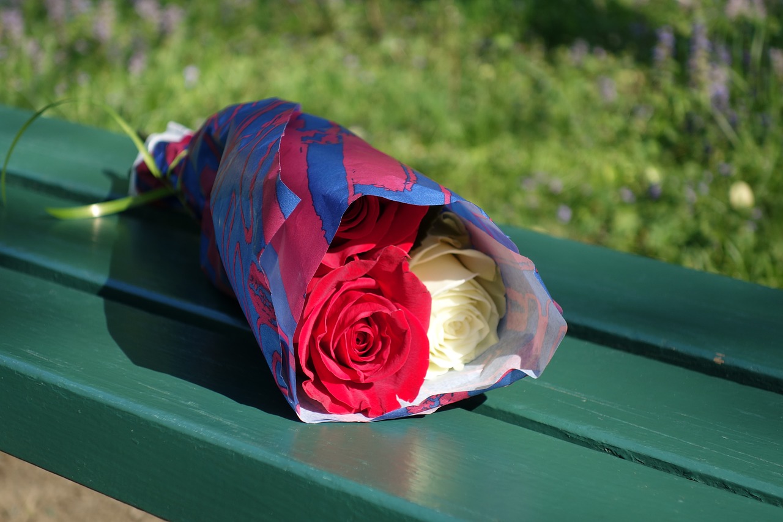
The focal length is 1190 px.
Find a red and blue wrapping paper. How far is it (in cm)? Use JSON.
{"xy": [296, 221], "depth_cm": 56.9}
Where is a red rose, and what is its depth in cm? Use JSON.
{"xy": [364, 335], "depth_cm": 58.0}
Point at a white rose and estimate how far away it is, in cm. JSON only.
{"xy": [458, 295], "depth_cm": 61.1}
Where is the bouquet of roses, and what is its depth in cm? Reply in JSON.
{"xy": [353, 265], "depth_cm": 57.5}
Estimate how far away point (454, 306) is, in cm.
60.8
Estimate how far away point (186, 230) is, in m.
0.838
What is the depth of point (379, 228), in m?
0.592
